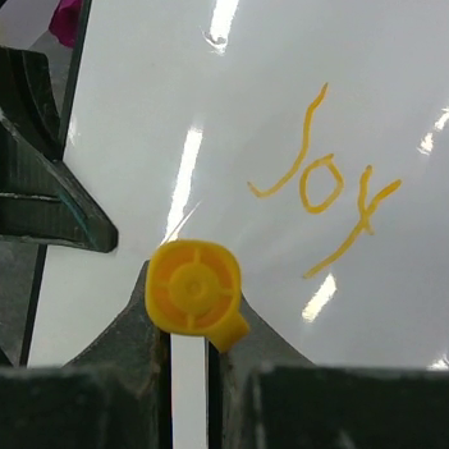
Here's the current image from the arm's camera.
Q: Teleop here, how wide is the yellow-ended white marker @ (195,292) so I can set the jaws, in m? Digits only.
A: 0.016
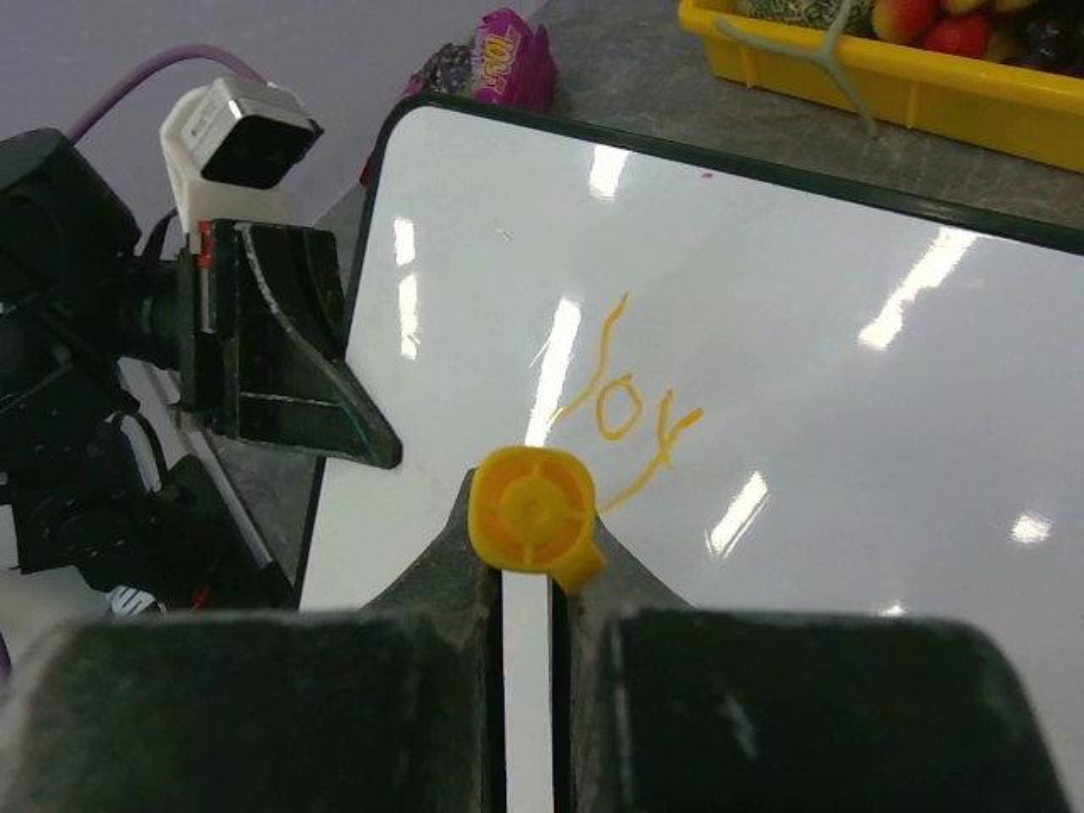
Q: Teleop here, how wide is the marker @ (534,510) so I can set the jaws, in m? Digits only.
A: 0.016
